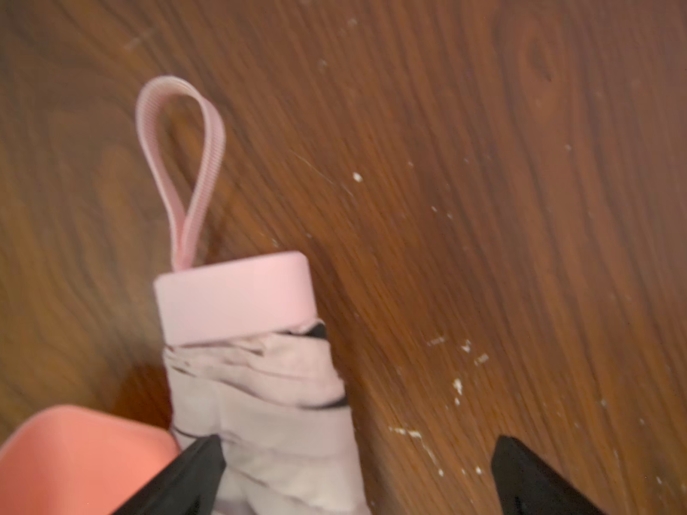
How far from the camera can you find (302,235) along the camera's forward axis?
0.121 m

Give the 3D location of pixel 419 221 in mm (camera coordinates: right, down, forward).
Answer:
(34, -14, 129)

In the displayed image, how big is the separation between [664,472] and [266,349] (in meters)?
0.249

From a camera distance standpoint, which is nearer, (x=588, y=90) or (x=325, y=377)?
(x=325, y=377)

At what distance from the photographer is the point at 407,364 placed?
131mm

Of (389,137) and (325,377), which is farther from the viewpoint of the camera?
(389,137)

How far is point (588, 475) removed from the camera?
15.1cm

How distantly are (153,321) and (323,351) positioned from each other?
2.80 inches

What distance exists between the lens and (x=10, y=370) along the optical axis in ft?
0.341

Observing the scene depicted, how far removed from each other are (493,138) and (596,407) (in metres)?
0.145

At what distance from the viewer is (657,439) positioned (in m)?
0.158

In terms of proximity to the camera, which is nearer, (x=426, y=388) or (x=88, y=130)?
(x=88, y=130)

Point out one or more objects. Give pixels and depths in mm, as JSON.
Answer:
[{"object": "pink umbrella", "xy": [259, 401], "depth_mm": 81}]

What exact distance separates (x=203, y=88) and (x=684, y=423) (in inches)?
11.82

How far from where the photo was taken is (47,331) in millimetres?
106

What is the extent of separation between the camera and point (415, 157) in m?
0.128

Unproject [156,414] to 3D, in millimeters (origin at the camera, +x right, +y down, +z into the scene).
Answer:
(-74, 58, 112)

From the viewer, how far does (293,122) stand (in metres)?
0.119
